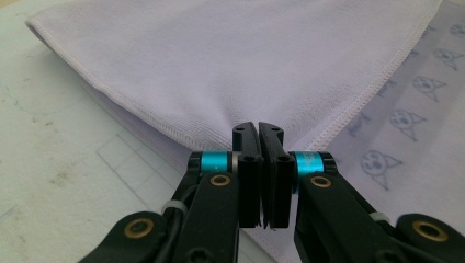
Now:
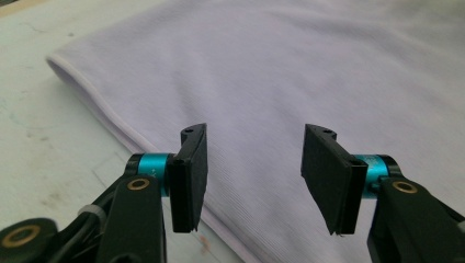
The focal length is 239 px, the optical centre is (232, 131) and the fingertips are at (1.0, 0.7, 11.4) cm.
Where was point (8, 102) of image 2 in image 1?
[11, 90]
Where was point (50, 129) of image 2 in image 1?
[54, 114]
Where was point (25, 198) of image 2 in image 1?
[35, 178]
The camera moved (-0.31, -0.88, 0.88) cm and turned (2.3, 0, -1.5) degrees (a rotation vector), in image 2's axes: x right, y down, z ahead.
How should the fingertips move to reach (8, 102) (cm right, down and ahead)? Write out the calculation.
In image 1: (11, 90)
Lens distortion: small
Corrected for the turn = (11, 90) rotated by (-2.3, 0, 1.5) degrees = (13, 94)
Disparity in y = 94 - 102 = -8 px, too small to triangulate
Estimated depth ≈ 20.8 cm
Right of the camera ≈ -19.7 cm
Down from the camera ≈ -2.6 cm
From the fingertips = (right, down, depth) - fingertips = (-19.7, -2.6, 20.8) - (1.0, 0.7, 11.4) = (-20.7, -3.3, 9.4) cm
Would closing now pinch that exact spot? no
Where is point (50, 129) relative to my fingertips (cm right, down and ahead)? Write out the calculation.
In image 1: (54, 114)
Lens distortion: small
Corrected for the turn = (54, 114) rotated by (-2.3, 0, 1.5) degrees = (55, 119)
Disparity in y = 119 - 129 = -10 px
Pixels from centre = 119 - 131 = -12 px
Depth = (focal length · move down - pixels from centre · move ahead) / disparity = (239 · (-0.88) - (-12) · 0.88) / (-10) = (-210.32 - (-10.56)) / (-10) = -199.76 / (-10) = 20.0 cm
Right of the camera ≈ -15.4 cm
Down from the camera ≈ -0.2 cm
From the fingertips = (right, down, depth) - fingertips = (-15.4, -0.2, 20.0) - (1.0, 0.7, 11.4) = (-16.4, -0.9, 8.6) cm
Would closing now pinch that exact spot? no
